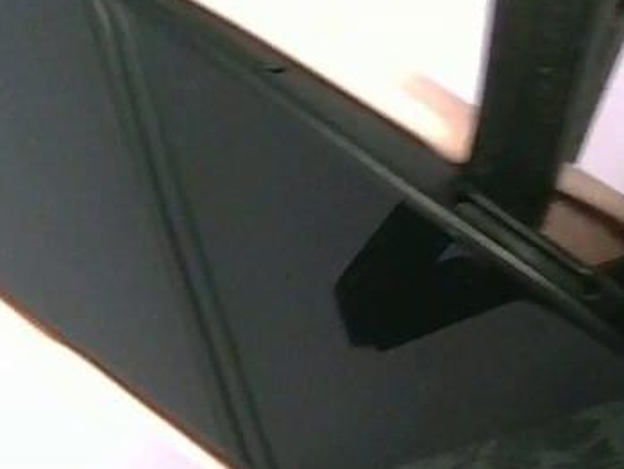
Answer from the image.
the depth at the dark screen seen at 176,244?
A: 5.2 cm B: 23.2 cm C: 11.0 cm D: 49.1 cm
C
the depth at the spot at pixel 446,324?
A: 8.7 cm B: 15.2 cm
A
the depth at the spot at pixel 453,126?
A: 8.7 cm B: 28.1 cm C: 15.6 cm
A
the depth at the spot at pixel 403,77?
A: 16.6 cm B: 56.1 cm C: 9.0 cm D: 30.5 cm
C
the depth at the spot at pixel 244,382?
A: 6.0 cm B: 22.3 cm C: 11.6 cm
C
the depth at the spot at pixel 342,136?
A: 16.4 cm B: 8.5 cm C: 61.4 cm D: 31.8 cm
B
